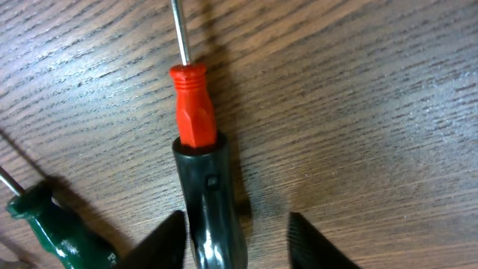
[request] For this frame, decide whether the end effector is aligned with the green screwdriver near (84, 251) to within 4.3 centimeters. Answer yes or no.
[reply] no
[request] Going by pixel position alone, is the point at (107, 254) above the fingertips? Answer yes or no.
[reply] No.
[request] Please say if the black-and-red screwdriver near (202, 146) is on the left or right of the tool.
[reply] It's left for the black-and-red screwdriver near (202, 146).
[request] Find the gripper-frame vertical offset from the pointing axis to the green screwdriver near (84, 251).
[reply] It's 2.4 centimeters down.
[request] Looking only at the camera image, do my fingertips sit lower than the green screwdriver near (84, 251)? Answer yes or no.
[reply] No.
